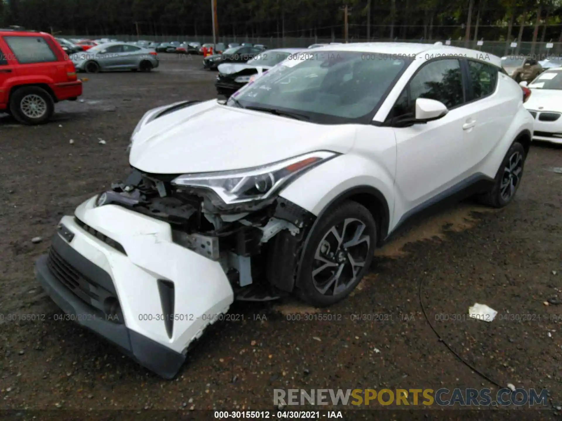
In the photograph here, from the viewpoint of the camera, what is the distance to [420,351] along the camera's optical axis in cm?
267

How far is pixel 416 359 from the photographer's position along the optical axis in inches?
103

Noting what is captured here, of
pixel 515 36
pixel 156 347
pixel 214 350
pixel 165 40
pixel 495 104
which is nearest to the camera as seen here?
pixel 156 347

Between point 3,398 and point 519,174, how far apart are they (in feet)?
17.3

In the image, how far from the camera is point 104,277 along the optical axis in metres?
2.29

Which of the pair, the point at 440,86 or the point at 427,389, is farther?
the point at 440,86

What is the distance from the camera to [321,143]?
8.86 ft

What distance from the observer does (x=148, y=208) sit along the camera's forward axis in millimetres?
2688

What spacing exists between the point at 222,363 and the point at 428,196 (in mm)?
2211

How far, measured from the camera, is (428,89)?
137 inches

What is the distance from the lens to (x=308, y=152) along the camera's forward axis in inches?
104

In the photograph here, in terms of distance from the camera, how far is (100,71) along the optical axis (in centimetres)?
2156

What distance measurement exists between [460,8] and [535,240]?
162ft

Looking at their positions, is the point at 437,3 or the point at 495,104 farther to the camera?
the point at 437,3

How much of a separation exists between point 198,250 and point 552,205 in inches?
178

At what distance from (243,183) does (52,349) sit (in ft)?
5.16

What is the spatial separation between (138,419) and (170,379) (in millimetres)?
266

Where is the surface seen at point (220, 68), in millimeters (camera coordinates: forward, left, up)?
(12805, 1836, 4330)

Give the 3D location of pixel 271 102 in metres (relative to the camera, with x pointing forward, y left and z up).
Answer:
(3.40, 0.08, 0.87)

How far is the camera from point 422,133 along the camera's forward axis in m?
3.27

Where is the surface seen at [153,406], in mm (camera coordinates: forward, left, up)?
(2219, 673, -1037)

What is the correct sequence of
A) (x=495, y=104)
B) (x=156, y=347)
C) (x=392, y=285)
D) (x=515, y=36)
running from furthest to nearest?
(x=515, y=36), (x=495, y=104), (x=392, y=285), (x=156, y=347)

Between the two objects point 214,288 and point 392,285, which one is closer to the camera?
point 214,288
